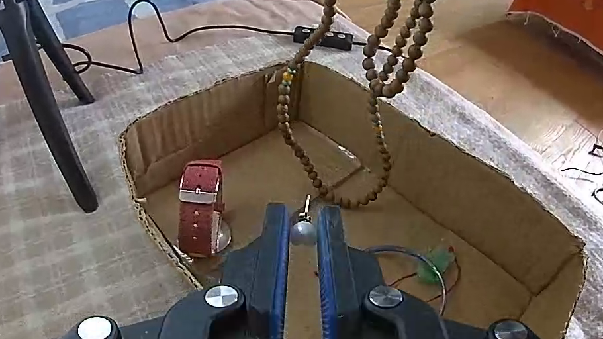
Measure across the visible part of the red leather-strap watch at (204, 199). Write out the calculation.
Physical size ≈ 5.3 cm
Endpoints: (204, 159), (204, 256)
Apparent size = 256 - 159 = 97 px
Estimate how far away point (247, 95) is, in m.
0.305
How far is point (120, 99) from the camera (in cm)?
36.1
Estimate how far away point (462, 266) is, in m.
0.245
